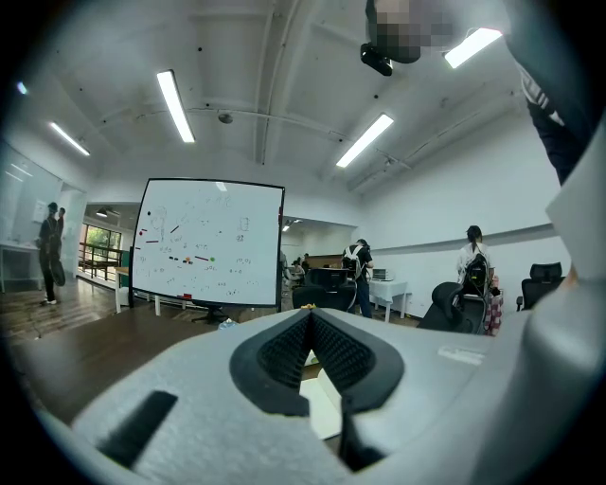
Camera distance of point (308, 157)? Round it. 3.0 m
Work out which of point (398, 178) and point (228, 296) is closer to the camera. point (228, 296)
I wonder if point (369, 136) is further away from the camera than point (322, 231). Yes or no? no
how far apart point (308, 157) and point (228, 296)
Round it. 3.2 m
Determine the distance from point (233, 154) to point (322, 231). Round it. 4.3 m
